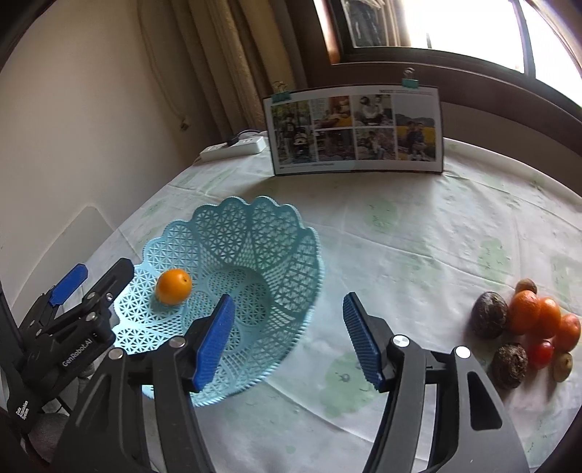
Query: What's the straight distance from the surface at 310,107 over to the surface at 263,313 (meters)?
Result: 0.311m
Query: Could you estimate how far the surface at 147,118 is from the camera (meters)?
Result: 0.627m
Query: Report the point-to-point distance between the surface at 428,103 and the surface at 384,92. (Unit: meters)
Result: 0.074m
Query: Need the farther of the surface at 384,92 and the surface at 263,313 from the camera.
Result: the surface at 384,92
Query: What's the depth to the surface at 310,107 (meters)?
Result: 0.315m
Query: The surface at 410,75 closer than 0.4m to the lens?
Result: yes
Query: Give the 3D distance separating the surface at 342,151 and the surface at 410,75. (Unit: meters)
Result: 0.181m
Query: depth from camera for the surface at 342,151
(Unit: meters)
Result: 0.337m
